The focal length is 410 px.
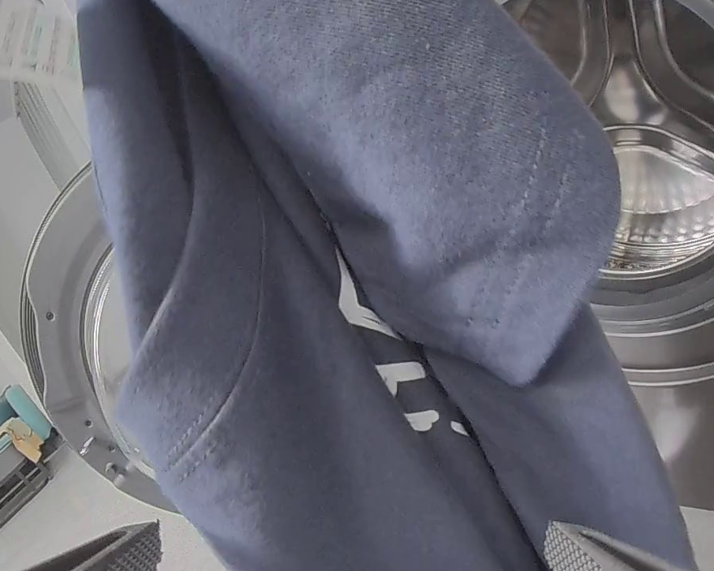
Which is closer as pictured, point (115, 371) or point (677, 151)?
point (115, 371)

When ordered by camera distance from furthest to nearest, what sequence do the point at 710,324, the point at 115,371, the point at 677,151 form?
1. the point at 677,151
2. the point at 115,371
3. the point at 710,324

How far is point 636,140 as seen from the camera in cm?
49.8

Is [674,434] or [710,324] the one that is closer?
[710,324]

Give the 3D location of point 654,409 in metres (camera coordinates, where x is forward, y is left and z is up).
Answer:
(0.365, -0.316, -0.125)

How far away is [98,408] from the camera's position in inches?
14.74

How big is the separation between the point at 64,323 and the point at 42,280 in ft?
0.159

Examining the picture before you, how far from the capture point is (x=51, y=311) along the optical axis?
13.77 inches

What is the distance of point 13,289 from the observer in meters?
2.890

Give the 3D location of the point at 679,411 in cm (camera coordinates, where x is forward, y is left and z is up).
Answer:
(34.5, -33.4, -12.3)

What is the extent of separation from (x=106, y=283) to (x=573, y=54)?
624 mm

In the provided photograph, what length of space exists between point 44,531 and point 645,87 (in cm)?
256.1

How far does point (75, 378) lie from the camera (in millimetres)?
364

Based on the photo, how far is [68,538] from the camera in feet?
4.181

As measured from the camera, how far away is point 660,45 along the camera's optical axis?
400 mm

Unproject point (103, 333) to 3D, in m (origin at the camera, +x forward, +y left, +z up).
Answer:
(0.354, 0.244, -0.043)

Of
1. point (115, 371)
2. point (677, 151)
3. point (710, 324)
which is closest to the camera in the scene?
point (710, 324)

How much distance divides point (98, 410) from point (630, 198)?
2.426 ft

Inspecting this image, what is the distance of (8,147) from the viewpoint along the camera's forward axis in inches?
121.66

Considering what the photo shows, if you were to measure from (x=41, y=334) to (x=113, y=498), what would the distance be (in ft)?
4.879

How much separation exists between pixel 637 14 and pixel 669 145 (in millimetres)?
177

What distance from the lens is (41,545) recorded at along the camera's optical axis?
1.338 m

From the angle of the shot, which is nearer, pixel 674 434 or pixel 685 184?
pixel 674 434
